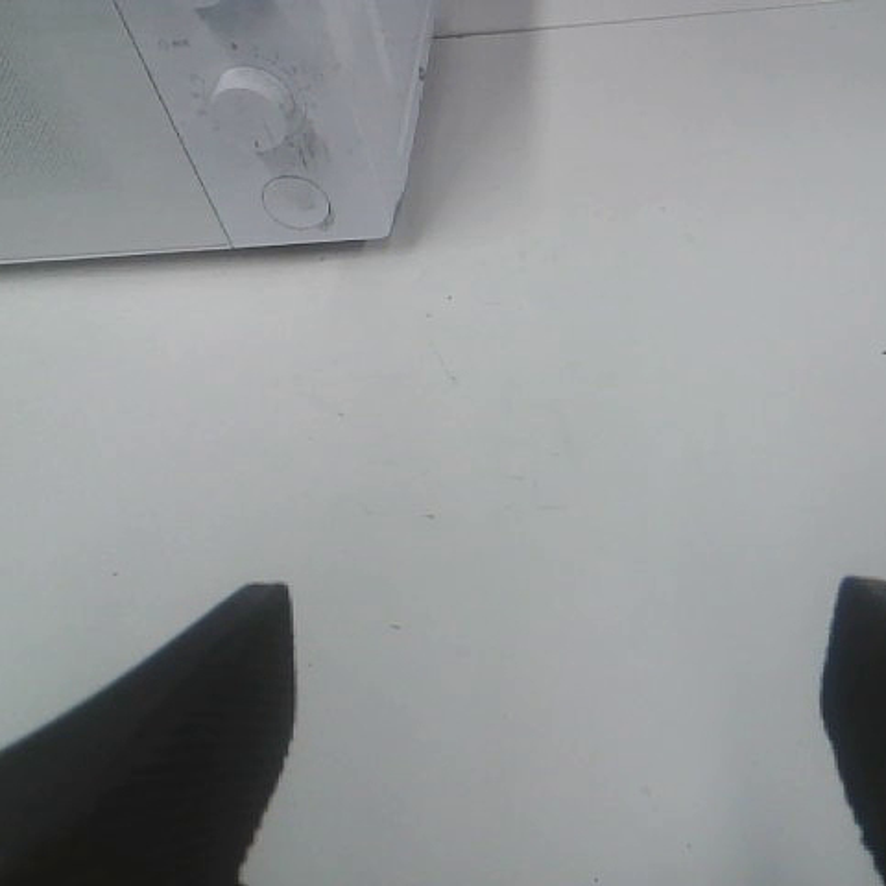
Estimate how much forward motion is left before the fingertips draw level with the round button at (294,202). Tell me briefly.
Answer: About 16.2 inches, forward only.
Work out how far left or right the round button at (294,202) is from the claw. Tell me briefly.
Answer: Maybe 5.3 inches to the left.
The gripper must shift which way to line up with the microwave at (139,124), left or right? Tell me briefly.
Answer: Going by the photo, left.
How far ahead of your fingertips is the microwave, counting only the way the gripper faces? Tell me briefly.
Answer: 15.4 inches from the fingertips.
